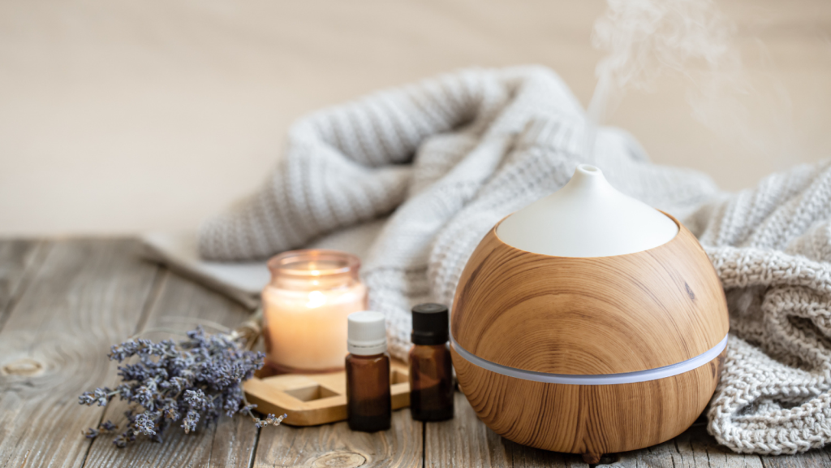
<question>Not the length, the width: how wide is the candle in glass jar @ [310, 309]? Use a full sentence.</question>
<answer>Width-wise, the candle in glass jar @ [310, 309] comes in at 7.1 cm.</answer>
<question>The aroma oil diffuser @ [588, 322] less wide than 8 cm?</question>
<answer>no</answer>
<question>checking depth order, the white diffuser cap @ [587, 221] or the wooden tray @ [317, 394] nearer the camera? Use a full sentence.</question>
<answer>In the comparison between the white diffuser cap @ [587, 221] and the wooden tray @ [317, 394], the closer to the camera is the white diffuser cap.</answer>
